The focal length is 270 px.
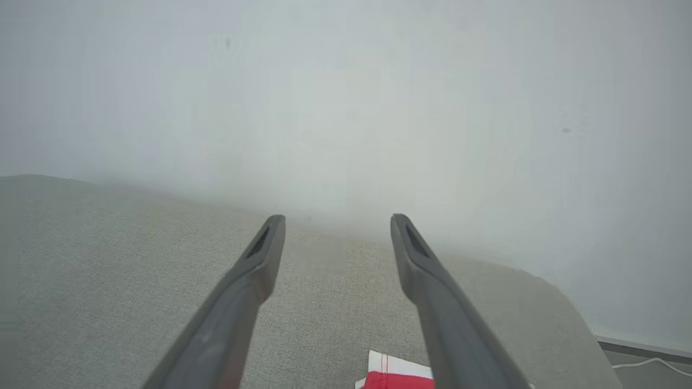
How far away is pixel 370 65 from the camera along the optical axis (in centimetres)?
41.1

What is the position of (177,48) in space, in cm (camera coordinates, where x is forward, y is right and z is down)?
(44.5, -28.8, -24.7)

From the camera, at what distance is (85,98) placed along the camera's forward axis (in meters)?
0.531

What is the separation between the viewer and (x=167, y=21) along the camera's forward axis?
42.3 cm

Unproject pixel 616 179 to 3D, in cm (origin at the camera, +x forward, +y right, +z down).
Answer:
(44.0, 46.3, -2.4)

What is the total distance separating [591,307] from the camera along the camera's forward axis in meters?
0.604

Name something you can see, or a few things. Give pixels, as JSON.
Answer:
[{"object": "white cable", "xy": [667, 365]}]

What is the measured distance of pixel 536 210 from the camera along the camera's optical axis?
19.49 inches

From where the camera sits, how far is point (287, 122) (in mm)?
485

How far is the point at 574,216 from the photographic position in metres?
0.488

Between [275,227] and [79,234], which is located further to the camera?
[79,234]

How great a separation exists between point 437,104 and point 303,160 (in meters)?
0.260

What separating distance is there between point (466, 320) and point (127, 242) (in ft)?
1.425

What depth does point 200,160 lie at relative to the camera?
56.3 centimetres

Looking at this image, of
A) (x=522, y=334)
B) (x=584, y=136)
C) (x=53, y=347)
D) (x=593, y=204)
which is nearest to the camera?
(x=53, y=347)

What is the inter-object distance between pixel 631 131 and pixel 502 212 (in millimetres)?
228

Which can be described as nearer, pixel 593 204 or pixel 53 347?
pixel 53 347

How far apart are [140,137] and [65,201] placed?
0.663ft
